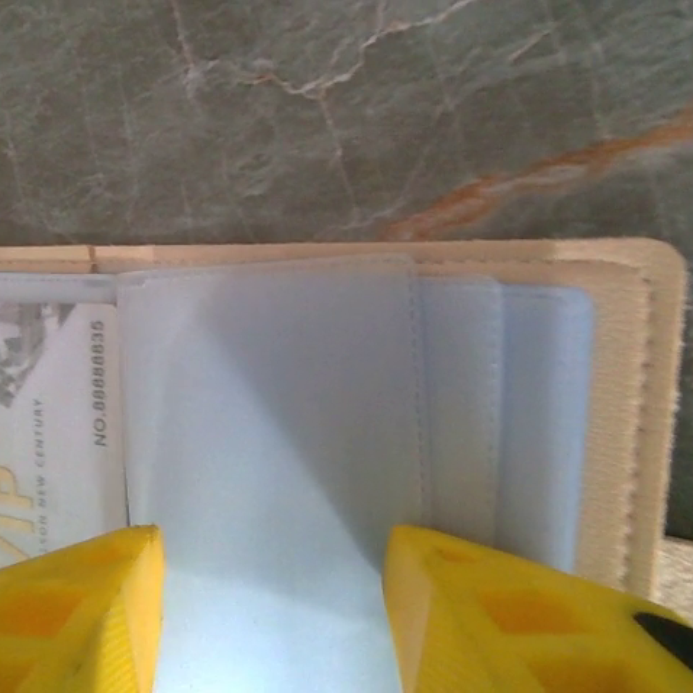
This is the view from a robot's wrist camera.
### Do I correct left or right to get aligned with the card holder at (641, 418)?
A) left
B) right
B

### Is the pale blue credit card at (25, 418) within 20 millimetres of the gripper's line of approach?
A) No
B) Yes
A

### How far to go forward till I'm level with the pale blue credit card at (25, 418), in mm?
32 millimetres.

